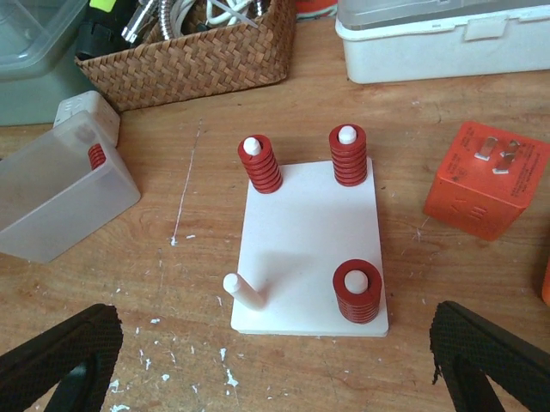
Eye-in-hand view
the orange cube at (490, 179) L-R distance from jaws (mm):
right 147
gripper tip distance to the bare peg (mm):
138
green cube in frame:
Nope
